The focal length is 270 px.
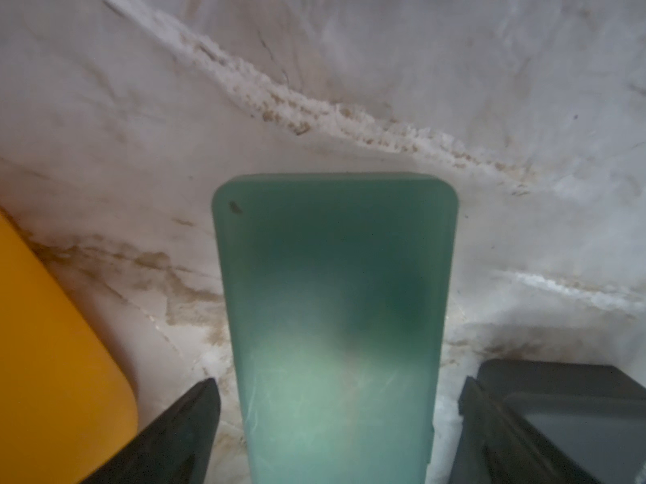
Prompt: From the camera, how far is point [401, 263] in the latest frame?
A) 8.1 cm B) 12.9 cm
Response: A

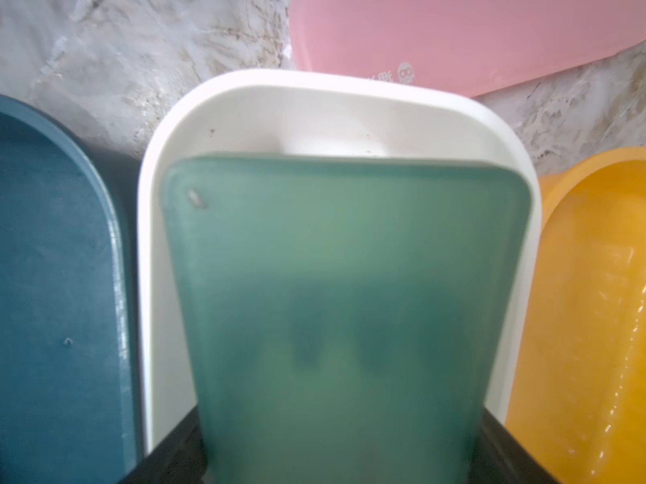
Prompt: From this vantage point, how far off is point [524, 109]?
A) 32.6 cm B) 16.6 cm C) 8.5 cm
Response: B

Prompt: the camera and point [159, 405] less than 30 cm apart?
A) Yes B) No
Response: A

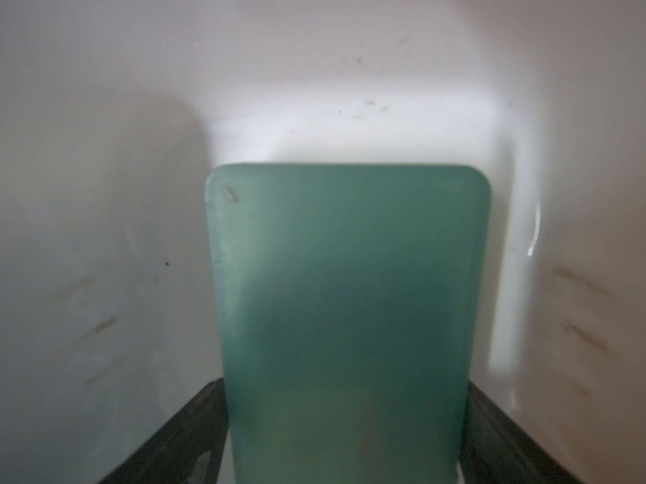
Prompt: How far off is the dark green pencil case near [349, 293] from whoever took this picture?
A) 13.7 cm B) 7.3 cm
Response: B

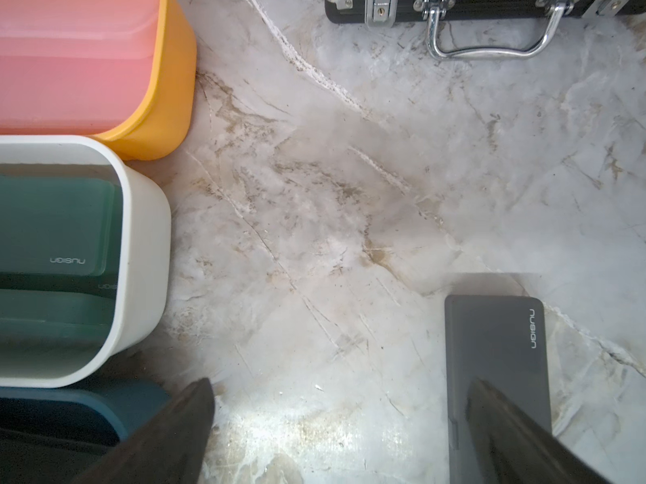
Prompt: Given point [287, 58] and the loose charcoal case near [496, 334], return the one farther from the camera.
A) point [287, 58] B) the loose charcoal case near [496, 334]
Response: A

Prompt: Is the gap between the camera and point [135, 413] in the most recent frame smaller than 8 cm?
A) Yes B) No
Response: B

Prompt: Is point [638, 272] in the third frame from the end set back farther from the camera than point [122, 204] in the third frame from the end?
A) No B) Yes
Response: B

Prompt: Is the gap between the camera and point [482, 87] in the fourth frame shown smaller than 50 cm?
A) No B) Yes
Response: B

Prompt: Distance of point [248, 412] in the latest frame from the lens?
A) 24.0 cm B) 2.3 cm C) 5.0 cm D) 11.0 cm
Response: A

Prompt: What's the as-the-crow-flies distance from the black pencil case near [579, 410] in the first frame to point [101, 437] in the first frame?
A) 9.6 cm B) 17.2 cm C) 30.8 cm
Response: B

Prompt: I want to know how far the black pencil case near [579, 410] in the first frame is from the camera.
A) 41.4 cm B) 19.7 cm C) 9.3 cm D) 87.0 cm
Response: C

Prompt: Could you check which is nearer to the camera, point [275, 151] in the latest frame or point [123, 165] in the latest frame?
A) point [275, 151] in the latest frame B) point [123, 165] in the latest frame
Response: B

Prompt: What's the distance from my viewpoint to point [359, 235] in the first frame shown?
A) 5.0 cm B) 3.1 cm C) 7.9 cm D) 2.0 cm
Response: C

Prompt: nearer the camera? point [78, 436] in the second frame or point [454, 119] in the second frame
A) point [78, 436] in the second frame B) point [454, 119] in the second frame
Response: B

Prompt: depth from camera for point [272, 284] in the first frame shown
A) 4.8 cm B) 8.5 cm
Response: B

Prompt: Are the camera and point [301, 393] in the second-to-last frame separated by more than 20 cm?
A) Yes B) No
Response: B

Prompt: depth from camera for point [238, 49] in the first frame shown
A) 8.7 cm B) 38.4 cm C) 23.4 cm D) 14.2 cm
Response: A

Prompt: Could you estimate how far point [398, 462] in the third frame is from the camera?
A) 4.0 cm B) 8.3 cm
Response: B

